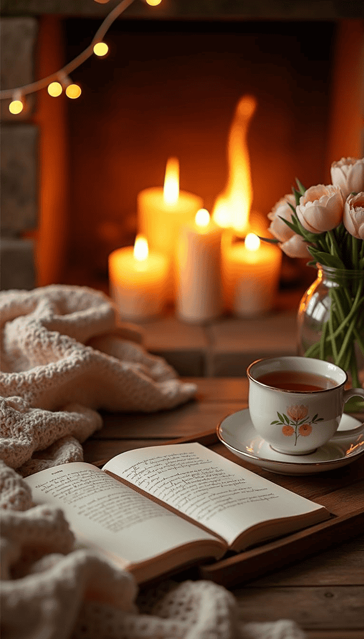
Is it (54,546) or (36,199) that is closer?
(54,546)

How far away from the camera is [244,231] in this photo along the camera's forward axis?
1.68m

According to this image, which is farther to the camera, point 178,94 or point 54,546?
point 178,94

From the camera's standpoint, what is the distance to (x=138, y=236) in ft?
5.55

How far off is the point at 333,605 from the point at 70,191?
1.39 meters

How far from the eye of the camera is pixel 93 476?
760 mm

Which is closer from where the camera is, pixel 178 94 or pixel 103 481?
pixel 103 481

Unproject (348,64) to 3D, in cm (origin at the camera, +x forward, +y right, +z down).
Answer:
(156, 35, -54)

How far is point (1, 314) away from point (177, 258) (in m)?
0.66

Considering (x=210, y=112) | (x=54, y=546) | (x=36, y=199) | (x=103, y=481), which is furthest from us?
(x=210, y=112)

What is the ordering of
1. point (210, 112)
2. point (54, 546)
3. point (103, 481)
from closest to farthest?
point (54, 546) → point (103, 481) → point (210, 112)

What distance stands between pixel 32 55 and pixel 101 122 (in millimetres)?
371

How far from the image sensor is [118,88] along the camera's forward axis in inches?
68.2

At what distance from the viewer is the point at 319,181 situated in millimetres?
1812

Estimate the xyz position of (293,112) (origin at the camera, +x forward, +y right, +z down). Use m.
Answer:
(1.75, 0.27, -0.49)

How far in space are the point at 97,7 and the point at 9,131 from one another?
29 centimetres

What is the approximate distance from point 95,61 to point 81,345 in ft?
3.24

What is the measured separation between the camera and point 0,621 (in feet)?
1.68

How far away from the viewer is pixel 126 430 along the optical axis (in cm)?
96

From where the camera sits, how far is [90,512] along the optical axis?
69 cm

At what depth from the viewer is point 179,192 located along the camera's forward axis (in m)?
1.78

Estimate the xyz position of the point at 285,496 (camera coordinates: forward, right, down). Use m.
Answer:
(0.75, 0.11, 0.18)

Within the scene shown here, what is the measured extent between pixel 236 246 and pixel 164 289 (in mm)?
202
